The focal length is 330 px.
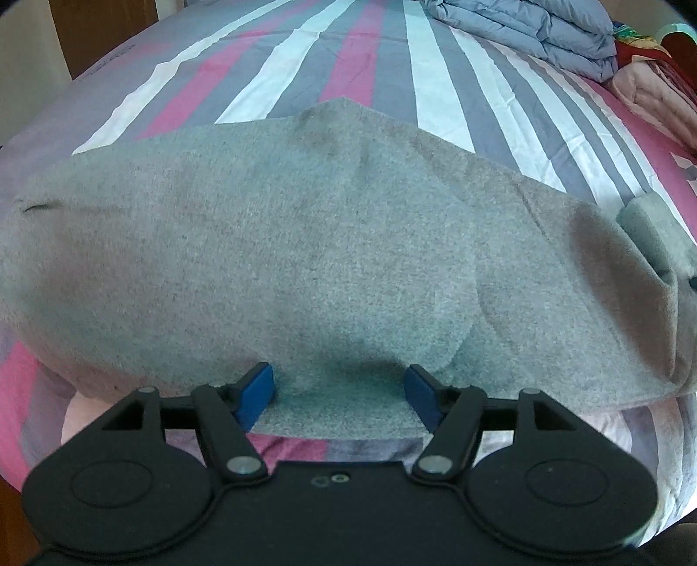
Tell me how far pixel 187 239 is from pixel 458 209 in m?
0.190

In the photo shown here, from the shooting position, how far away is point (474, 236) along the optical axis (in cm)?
20.9

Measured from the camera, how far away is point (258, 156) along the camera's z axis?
9.10 inches

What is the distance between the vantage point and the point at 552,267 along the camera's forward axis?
202 millimetres

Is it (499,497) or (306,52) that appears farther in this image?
(306,52)

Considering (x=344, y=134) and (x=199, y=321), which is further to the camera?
(x=344, y=134)

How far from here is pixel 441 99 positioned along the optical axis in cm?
32.2

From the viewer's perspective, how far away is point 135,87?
0.351 meters

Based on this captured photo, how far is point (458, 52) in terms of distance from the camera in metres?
0.433

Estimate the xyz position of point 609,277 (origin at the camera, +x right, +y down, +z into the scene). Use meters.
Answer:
(0.228, -0.018, 0.201)

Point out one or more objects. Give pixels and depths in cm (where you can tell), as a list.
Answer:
- folded blue duvet (522,31)
- pink blanket (654,96)
- striped bed sheet (348,52): 38.8 cm

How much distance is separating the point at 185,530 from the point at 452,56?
0.630 m

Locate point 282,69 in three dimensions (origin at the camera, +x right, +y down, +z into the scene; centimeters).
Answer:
(-7.5, -31.0, 35.1)

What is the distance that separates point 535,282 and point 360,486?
0.199 metres

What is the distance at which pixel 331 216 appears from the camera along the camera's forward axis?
0.208 metres

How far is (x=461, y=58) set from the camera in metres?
0.416

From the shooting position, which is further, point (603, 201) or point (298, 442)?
point (603, 201)

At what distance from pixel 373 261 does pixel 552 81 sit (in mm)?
636
